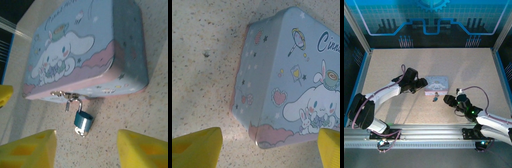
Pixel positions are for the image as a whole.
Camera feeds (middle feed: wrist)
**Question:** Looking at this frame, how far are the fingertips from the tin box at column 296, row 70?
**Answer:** roughly 0.06 m

